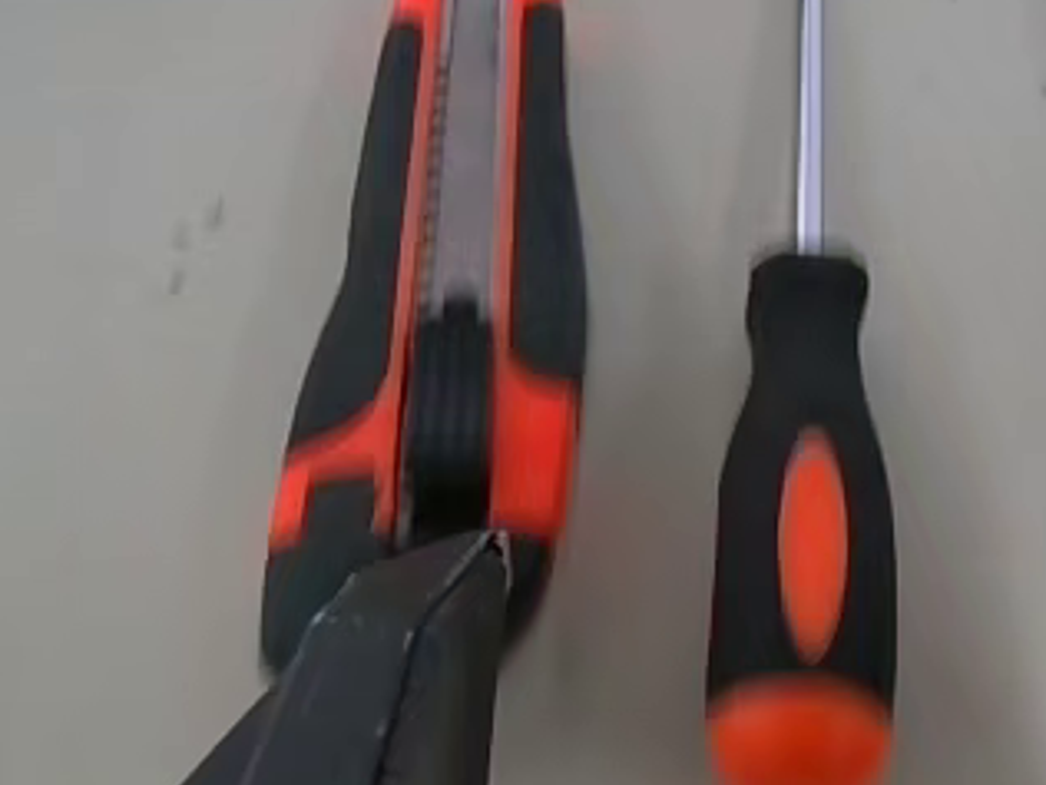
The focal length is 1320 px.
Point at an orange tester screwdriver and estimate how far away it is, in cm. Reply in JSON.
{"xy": [438, 415], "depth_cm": 16.9}
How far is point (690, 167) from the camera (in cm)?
21.8
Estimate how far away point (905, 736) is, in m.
0.168
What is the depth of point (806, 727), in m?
0.152
